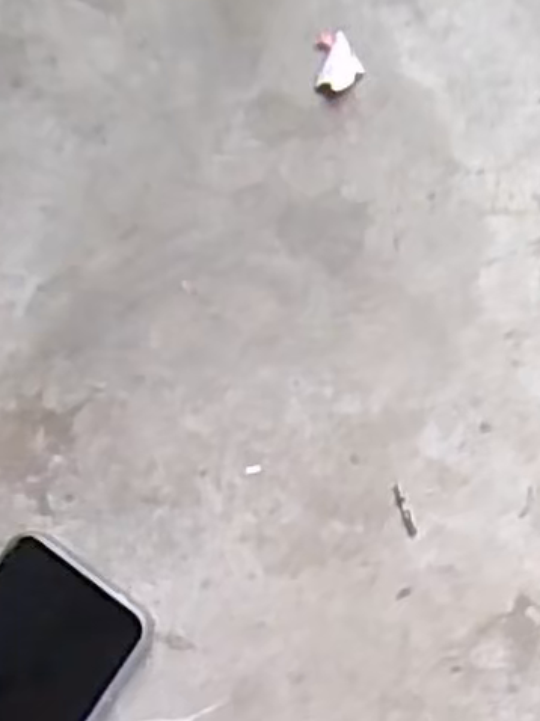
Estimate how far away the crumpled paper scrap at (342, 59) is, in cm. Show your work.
Endpoints: (339, 30), (339, 95)
Actual size ≈ 3.0 cm
Size in pixels = 95 - 30 = 65 px
Focal length ≈ 980 px
Distance = focal length · actual size / size in pixels = 980 · 3.0 / 65 = 45.2 cm
